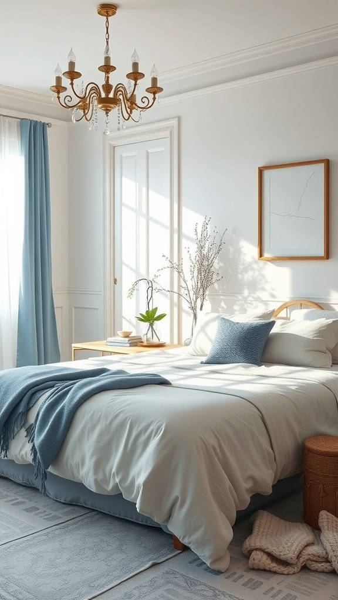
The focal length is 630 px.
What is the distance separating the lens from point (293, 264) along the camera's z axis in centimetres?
484

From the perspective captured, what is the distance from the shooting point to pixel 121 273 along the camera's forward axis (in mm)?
6207

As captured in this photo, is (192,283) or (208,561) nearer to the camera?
(208,561)

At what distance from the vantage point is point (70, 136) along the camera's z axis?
6594 mm

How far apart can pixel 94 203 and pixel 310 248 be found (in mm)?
2548

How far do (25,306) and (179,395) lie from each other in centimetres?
330

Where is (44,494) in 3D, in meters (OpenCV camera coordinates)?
(-0.65, 1.03, 3.33)

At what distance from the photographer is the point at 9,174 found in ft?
19.7

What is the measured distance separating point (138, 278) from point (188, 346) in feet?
4.14

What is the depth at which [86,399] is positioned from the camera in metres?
3.12

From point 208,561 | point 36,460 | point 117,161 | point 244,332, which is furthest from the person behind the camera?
point 117,161

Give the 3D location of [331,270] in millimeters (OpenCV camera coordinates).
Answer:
(1190, -212, 4617)

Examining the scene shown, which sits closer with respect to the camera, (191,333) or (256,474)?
(256,474)

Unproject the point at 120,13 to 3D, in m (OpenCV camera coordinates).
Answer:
(-0.32, -1.89, 4.17)

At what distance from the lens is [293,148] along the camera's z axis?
15.8 feet

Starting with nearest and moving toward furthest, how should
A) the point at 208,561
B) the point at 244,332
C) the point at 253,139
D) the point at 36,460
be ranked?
the point at 208,561 < the point at 36,460 < the point at 244,332 < the point at 253,139

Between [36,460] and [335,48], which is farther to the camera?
[335,48]

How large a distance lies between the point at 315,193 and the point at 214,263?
1091 mm

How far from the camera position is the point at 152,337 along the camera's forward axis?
5.36 meters

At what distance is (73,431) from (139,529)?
562 mm

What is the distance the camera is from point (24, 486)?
3.60 metres

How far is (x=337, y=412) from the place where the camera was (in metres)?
3.50

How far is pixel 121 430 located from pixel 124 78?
12.4 ft
